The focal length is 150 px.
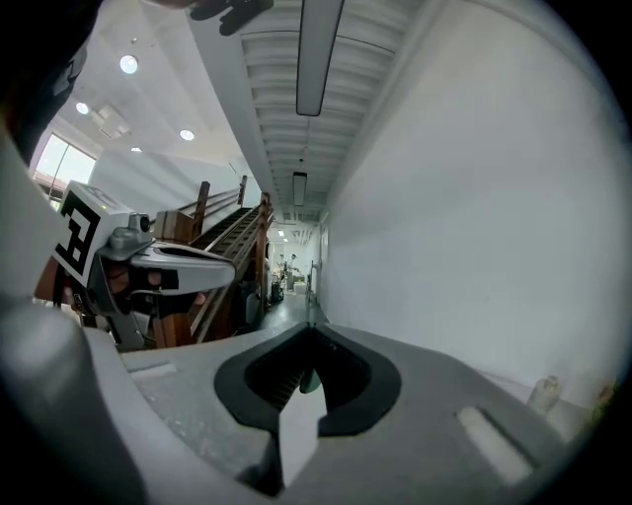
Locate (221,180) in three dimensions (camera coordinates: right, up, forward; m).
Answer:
(-2.591, 2.069, 3.680)

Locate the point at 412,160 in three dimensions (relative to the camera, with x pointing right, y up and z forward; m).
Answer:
(0.537, 0.486, 0.628)

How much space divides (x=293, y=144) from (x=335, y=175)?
96.8 cm

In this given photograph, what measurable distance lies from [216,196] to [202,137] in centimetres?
180.1

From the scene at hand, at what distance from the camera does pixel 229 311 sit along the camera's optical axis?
1706mm

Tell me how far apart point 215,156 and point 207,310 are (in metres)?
3.263

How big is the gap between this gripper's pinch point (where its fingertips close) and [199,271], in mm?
104

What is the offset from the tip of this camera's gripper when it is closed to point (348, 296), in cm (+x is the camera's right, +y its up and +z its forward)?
(42.5, -46.1, 152.1)

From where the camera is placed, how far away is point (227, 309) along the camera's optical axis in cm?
163.8

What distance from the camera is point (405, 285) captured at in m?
0.704

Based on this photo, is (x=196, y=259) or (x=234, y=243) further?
(x=234, y=243)

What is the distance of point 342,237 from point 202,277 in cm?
197.4

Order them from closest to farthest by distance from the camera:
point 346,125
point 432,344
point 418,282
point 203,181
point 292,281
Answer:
point 432,344 → point 418,282 → point 346,125 → point 203,181 → point 292,281

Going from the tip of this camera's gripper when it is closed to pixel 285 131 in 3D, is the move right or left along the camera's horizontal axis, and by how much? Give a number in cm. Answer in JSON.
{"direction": "left", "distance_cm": 30.5}

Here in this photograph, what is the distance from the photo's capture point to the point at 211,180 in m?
3.245

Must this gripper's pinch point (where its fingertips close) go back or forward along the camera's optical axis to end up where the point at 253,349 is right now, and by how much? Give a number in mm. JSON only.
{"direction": "back", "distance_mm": 41}

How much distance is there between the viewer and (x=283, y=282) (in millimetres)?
4218

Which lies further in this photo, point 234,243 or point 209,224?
point 209,224

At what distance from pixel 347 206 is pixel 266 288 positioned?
238.0 cm

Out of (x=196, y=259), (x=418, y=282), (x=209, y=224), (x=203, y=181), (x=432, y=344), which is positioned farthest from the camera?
(x=209, y=224)

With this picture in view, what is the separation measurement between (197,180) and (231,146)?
115.6 centimetres

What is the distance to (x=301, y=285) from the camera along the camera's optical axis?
168.12 inches

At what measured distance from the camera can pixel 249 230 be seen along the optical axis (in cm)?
226.7

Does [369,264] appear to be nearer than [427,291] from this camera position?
No

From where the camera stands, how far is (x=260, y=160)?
187.6 cm

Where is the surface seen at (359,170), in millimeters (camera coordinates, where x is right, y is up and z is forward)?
(500, 839, 1381)

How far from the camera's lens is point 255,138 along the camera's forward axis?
1.445m
